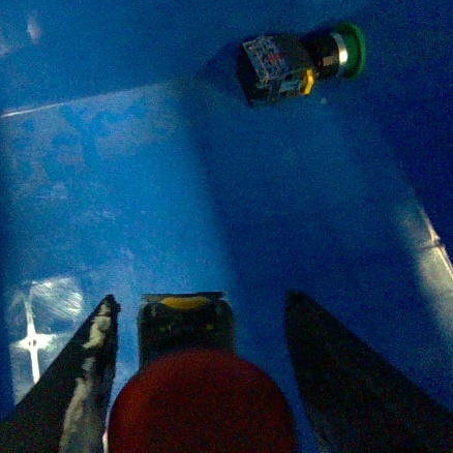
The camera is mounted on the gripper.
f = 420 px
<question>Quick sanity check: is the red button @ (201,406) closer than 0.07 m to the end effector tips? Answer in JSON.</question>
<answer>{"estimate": true}</answer>
